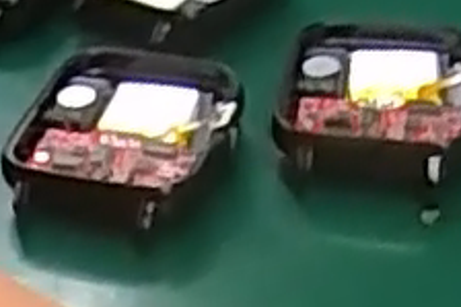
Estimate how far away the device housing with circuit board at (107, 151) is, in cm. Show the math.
Edge pixels: (3, 147), (237, 145)
Physical size ≈ 4.3 cm
Size in the image = √((237 - 3)² + (147 - 145)²) = 234 px
Focal length ≈ 1300 px
Depth = focal length × physical size / size in the image = 1300 × 4.3 / 234 = 23.9 cm
